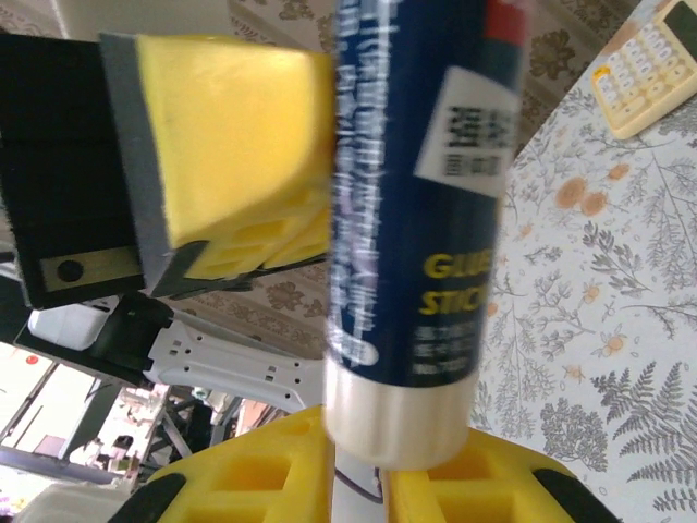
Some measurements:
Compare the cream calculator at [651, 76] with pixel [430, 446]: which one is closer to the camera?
Pixel [430, 446].
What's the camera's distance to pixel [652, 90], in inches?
16.2 inches.
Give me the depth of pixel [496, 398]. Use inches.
17.8 inches.
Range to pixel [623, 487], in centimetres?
31.0 centimetres.
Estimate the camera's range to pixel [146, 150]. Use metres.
0.073 metres.
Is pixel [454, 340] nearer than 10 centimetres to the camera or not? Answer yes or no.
Yes.
